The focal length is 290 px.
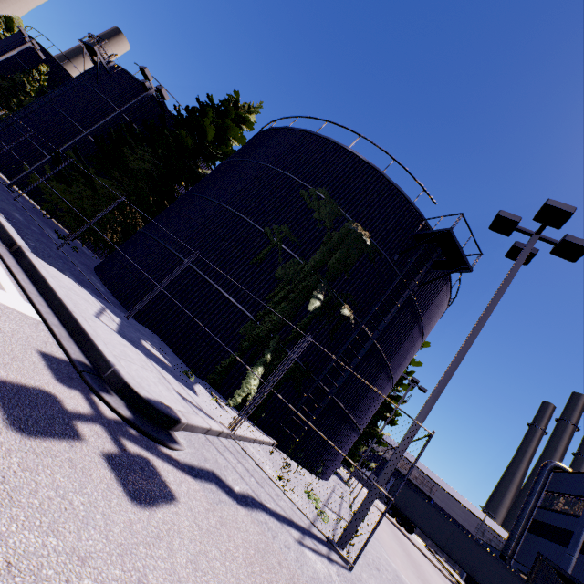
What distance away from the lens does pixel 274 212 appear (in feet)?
42.3

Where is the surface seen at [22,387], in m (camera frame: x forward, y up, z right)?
(2.93, -0.96, -2.71)

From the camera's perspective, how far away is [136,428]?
13.2 ft

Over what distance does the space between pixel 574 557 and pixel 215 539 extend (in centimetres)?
3583

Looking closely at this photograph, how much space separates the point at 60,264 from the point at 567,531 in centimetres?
4172

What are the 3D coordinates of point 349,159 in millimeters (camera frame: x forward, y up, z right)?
(13992, 6362, 2777)

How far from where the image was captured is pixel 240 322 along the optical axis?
36.8 ft

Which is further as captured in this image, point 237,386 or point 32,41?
point 32,41

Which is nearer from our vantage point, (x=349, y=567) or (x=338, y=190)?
(x=349, y=567)

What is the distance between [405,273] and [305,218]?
214 inches

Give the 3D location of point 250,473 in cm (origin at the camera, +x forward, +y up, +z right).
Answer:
(595, -369, -85)

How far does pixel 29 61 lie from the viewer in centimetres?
3247

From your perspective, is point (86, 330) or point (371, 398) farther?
point (371, 398)

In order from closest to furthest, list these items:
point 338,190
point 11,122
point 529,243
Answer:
point 529,243 → point 338,190 → point 11,122

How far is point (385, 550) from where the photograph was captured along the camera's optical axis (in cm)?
1129

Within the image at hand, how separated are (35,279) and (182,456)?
181 inches

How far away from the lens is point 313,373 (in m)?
11.9

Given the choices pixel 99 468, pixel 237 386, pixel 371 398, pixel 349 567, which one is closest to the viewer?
pixel 99 468

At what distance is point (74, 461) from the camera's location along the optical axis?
263cm

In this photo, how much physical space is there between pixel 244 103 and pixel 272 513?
947 inches

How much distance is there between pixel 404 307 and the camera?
46.3 ft

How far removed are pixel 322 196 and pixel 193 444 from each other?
11203 millimetres

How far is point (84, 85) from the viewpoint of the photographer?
23.2 m
